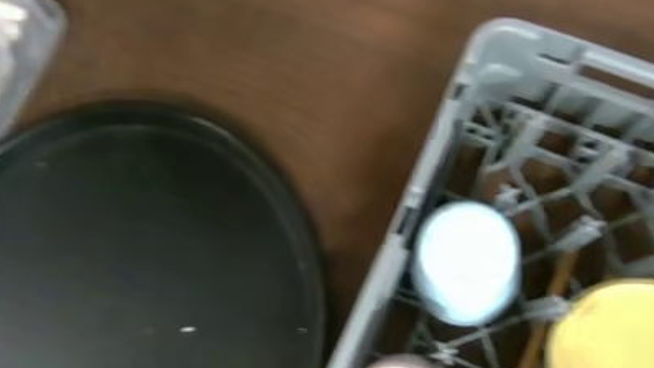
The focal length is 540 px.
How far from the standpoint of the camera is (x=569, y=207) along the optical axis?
0.412 m

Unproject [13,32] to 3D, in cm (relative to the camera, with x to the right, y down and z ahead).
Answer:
(-28.1, -13.6, 48.8)

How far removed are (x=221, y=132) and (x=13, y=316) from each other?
0.232m

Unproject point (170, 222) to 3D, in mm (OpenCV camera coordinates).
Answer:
(-132, 33, 448)

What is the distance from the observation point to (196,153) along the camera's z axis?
0.462m

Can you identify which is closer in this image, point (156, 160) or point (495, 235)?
point (495, 235)

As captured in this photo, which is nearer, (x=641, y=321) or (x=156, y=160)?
(x=641, y=321)

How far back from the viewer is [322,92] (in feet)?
1.558

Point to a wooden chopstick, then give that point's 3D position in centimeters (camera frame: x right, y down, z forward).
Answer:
(529, 357), at (14.2, 12.2, 36.4)

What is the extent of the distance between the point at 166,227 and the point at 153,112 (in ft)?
0.327

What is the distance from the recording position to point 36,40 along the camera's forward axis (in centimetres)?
50.5

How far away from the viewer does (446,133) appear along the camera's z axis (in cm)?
34.5

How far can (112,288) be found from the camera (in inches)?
17.17

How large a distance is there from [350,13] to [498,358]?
0.322 m

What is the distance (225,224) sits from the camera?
441 millimetres

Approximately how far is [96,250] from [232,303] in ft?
0.422

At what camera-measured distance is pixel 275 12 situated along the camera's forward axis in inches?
19.87

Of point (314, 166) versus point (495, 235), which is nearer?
point (495, 235)
